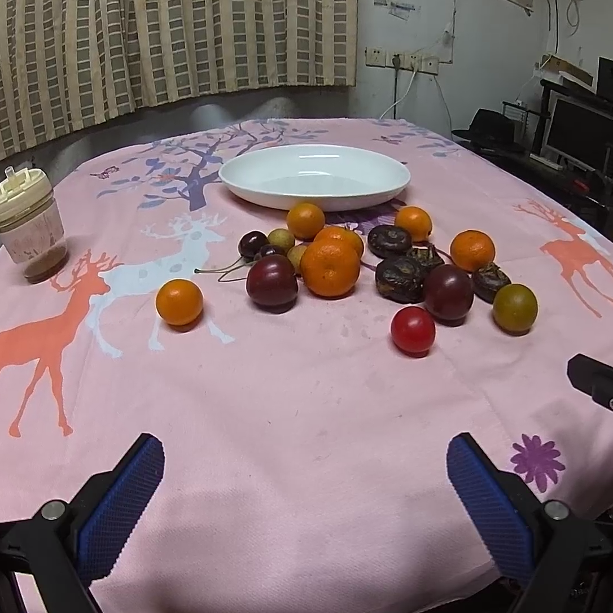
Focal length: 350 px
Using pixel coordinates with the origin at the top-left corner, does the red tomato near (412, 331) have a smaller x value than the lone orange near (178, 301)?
No.

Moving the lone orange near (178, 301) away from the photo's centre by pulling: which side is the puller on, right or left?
Left.

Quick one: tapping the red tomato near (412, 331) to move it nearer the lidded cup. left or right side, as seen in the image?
Right.

